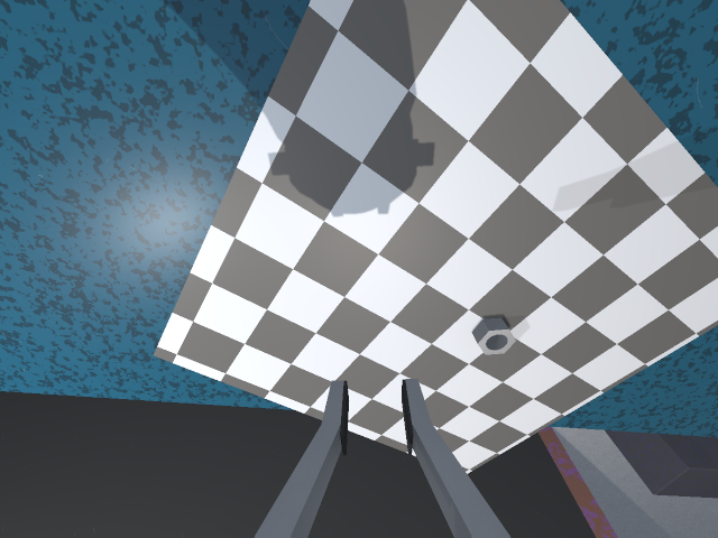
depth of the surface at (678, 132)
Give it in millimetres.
202 mm
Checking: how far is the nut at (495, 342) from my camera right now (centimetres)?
29.1 cm
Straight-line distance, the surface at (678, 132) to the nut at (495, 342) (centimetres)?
21.2 cm
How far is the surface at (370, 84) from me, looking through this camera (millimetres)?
186 mm
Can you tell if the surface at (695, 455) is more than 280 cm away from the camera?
no
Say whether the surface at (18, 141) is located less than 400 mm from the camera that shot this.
yes
